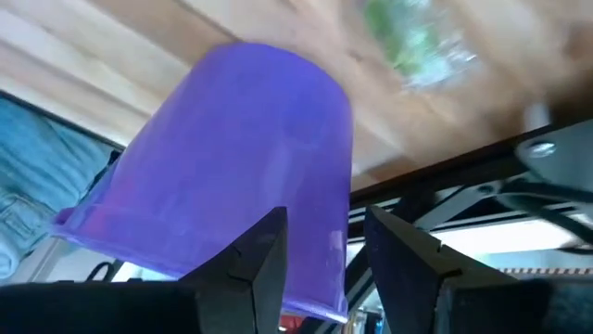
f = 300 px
Compared with the fingertips, the purple basket at (239,151) sits off to the side by 3.8 cm to the left.
Only counting the approach direction, the purple basket at (239,151) is forward of the fingertip plane by 3.4 cm.
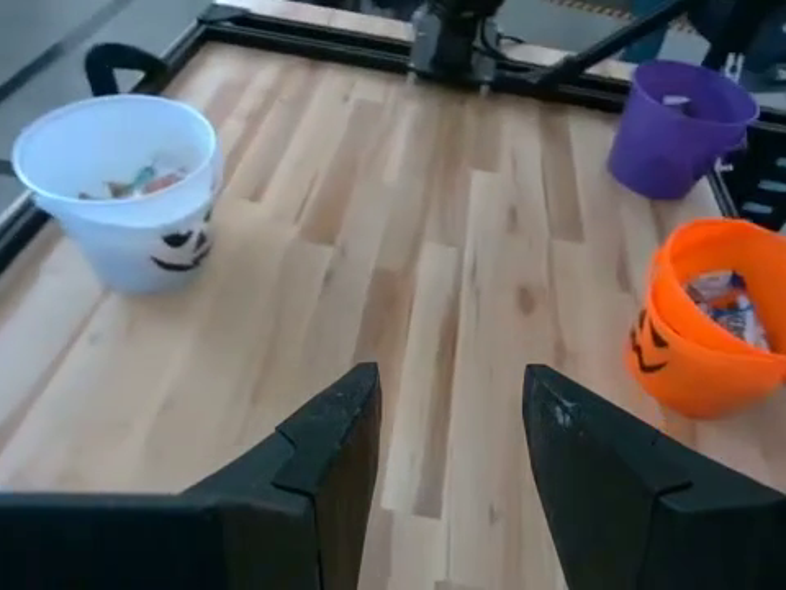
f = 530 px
Compared with the fingertips, the orange basket at (695,366) sits off to the side by 20.6 cm to the right.
Only counting the approach direction, the orange basket at (695,366) is forward of the fingertip plane by 26.4 cm.
